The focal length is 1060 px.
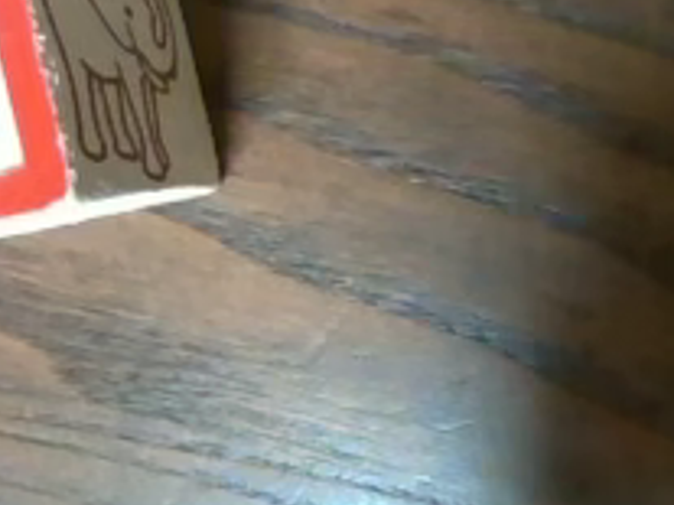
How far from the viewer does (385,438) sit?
11.9 centimetres

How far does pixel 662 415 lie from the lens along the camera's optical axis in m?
0.110

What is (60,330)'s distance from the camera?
0.131 m

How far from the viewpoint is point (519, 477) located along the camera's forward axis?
115 millimetres

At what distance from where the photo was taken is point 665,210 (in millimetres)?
108

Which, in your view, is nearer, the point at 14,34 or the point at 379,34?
the point at 14,34

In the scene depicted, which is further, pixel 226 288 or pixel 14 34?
pixel 226 288

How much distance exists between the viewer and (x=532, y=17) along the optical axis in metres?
0.112

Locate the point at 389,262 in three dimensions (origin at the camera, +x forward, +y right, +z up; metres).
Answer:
(0.118, 0.006, -0.001)

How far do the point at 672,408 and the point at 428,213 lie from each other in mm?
34

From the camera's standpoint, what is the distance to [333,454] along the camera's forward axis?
0.121 m

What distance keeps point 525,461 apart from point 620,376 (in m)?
0.014

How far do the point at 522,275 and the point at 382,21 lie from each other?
3.1 centimetres

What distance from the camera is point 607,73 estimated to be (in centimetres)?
11.0

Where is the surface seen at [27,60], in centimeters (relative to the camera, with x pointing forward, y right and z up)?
(9.6, -2.4, 1.6)

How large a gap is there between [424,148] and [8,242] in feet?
0.163
